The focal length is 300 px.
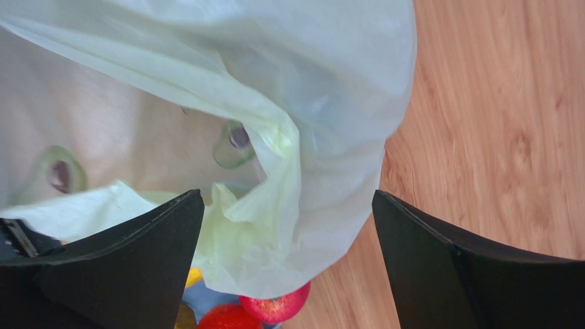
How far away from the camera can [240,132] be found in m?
0.313

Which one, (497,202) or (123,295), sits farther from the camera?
(497,202)

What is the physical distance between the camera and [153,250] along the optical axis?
3.89 inches

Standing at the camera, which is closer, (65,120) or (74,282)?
(74,282)

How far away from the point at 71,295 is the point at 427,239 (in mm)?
95

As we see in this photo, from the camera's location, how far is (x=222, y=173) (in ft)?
1.045

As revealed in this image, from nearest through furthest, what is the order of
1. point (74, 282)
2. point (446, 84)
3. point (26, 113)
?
point (74, 282) → point (26, 113) → point (446, 84)

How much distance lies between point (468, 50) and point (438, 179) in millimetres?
159

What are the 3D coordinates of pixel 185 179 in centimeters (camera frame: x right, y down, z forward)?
(-10.9, 1.7, 31.3)

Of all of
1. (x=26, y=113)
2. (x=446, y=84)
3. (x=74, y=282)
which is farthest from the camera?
(x=446, y=84)

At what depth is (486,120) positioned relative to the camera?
369mm

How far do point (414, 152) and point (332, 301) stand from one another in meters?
0.215

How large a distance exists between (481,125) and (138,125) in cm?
40.1

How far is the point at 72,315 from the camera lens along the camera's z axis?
0.209 ft

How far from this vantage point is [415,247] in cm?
10.1

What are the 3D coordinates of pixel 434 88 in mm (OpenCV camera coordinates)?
(173, -89, 346)

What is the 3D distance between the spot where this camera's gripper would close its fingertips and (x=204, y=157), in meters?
0.186

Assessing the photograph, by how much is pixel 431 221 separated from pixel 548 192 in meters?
0.441

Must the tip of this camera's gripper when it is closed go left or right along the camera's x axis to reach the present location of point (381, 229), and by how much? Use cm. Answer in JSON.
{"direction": "right", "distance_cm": 4.4}

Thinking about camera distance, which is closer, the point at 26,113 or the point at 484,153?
the point at 26,113

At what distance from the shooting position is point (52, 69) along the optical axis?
0.887 feet

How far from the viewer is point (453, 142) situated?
366 mm

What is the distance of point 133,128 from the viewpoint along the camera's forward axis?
0.961 feet

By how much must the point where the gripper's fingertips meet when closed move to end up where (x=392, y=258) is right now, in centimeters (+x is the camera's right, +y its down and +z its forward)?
(4.4, 2.3, -2.6)

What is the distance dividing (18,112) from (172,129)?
0.137 metres

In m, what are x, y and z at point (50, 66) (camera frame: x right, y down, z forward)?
(-0.220, -0.090, 0.269)

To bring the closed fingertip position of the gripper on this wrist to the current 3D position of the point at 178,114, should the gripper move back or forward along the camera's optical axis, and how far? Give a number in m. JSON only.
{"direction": "forward", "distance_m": 0.149}
